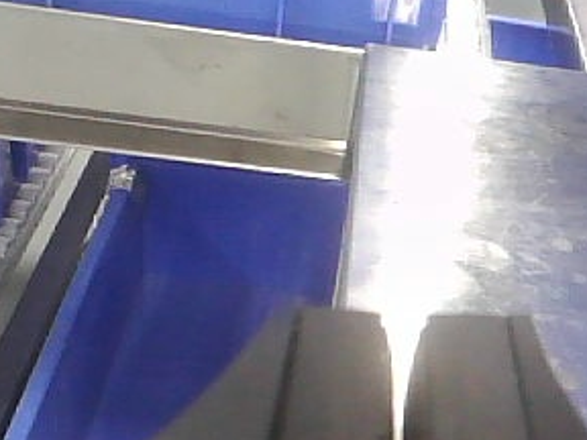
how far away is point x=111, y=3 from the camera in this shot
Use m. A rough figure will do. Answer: 0.59 meters
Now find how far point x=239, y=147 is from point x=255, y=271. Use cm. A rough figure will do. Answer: 54 centimeters
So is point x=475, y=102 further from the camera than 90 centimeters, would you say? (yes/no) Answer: No
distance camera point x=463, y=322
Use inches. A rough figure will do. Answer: 5 inches
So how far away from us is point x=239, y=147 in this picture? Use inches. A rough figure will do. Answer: 26 inches
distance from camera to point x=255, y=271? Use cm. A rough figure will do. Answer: 118 centimeters
